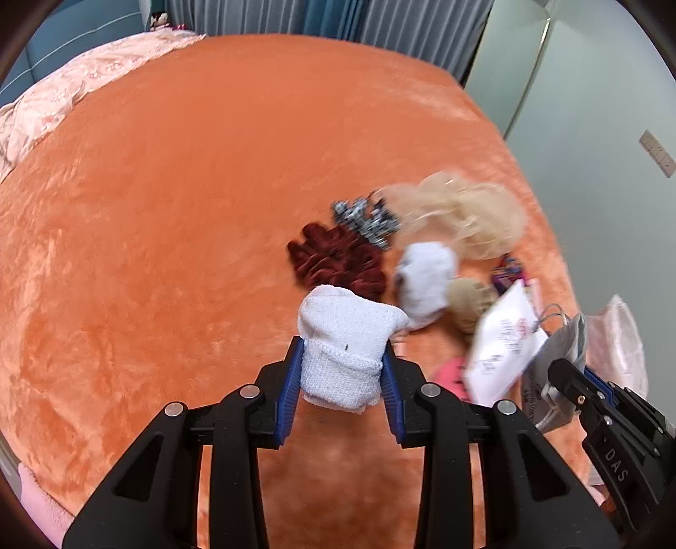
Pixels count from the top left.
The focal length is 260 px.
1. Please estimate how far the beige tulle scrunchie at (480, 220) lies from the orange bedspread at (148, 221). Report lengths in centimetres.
From the beige tulle scrunchie at (480, 220) to the orange bedspread at (148, 221) it is 34.9 centimetres.
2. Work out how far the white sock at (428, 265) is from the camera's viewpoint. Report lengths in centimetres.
The estimated depth of the white sock at (428, 265) from the camera is 19.7 centimetres.
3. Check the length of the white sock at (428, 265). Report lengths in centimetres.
Measured end to end, the white sock at (428, 265) is approximately 7.5 centimetres.
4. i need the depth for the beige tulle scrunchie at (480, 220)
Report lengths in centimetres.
In camera coordinates, the beige tulle scrunchie at (480, 220) has a depth of 23.4 centimetres.
